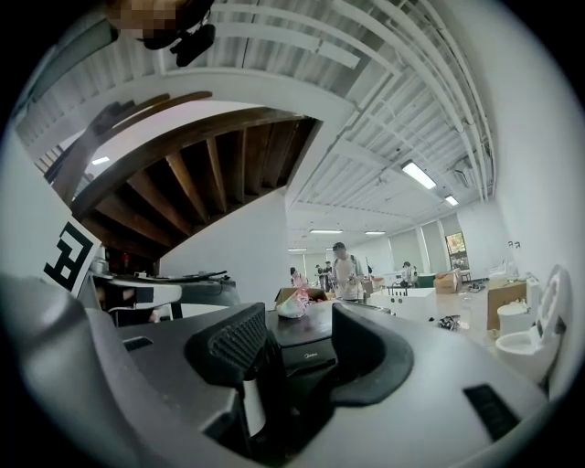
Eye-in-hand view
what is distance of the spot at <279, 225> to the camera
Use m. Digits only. 2.24
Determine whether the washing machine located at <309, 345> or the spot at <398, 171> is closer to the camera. washing machine located at <309, 345>
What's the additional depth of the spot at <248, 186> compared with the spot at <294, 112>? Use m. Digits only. 0.83
